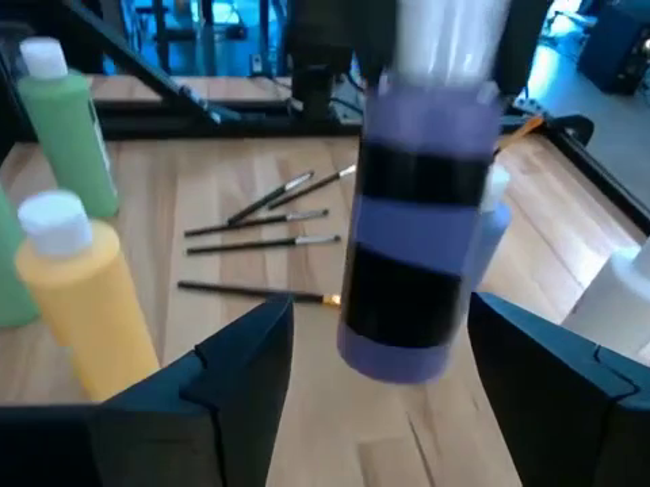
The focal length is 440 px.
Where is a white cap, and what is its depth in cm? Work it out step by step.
Pixel: (52, 217)
Edges: (43, 193), (68, 255)
Apparent size = sqrt((68 - 43)^2 + (255 - 193)^2) = 67 px
Real size ≈ 3.3 cm
Distance = focal length * real size / apparent size = 440 * 3.3 / 67 = 21.7 cm
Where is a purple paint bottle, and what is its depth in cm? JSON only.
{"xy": [431, 119], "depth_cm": 9.0}
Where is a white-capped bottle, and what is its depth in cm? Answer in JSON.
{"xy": [639, 291], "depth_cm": 25.8}
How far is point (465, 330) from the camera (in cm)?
38.9
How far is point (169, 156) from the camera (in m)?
0.53
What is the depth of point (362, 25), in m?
0.10
